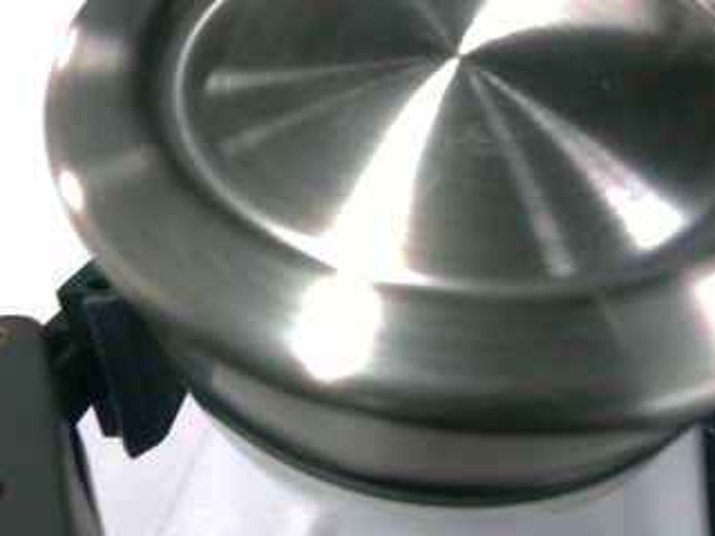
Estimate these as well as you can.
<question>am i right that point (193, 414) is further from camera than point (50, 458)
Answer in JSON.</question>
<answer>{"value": true}</answer>
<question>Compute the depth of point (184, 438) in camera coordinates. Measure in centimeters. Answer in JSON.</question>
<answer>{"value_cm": 19.7}</answer>
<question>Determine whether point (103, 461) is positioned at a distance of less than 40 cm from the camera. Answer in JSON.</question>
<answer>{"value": true}</answer>
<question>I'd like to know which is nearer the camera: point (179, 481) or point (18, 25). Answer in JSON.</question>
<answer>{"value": "point (179, 481)"}</answer>
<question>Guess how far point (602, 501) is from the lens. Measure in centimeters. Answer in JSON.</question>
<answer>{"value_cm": 19.0}</answer>
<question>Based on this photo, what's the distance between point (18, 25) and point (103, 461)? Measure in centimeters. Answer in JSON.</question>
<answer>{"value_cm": 29.9}</answer>
